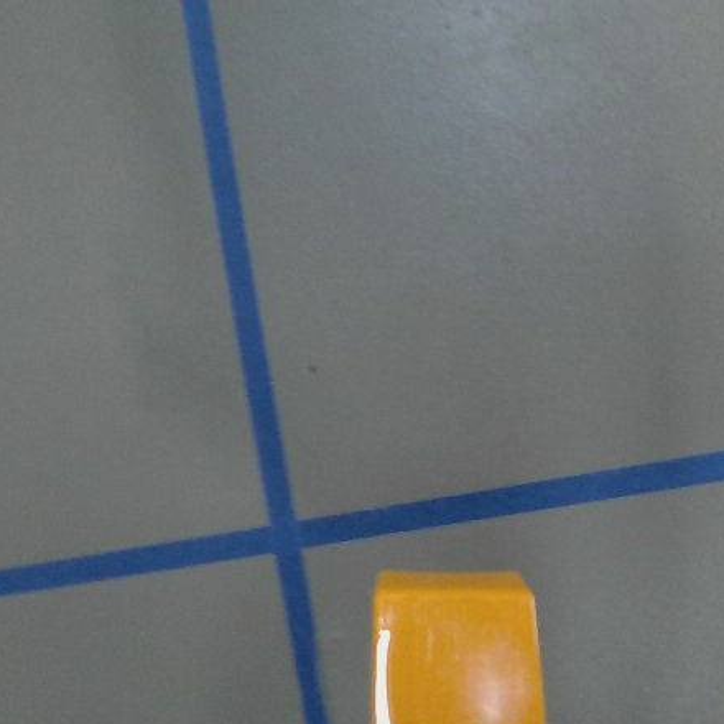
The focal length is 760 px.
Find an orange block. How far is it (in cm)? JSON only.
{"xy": [458, 678], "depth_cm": 13.9}
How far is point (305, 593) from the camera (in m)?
0.273
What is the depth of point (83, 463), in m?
0.283
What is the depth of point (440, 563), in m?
0.267
